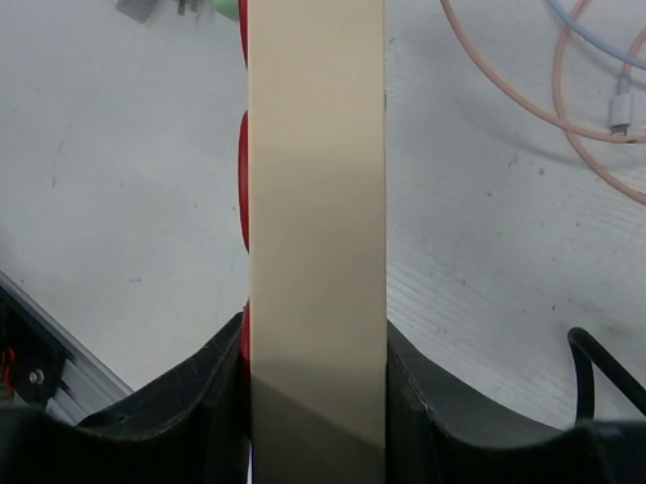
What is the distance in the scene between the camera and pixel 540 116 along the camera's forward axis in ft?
0.838

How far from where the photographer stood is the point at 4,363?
0.472 metres

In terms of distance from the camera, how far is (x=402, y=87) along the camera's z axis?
0.293 metres

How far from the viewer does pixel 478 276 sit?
0.268 m

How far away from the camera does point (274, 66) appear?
10.4 centimetres

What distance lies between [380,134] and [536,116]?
0.184m

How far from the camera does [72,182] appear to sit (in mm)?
450

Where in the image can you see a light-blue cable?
(601, 44)

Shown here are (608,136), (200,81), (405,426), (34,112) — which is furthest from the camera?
(34,112)

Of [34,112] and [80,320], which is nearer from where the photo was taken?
[80,320]

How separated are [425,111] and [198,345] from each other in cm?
22.7

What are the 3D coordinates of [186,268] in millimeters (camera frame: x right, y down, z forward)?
(-102, 20, 376)

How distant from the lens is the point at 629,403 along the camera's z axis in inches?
9.08

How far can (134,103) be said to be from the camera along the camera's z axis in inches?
16.14

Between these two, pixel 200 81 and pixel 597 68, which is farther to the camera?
pixel 200 81

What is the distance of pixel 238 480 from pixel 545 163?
0.214 m

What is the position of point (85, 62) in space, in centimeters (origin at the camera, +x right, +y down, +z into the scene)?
(-20.8, -15.7, 44.4)

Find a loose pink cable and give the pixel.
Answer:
(498, 80)

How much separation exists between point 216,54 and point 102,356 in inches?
10.42
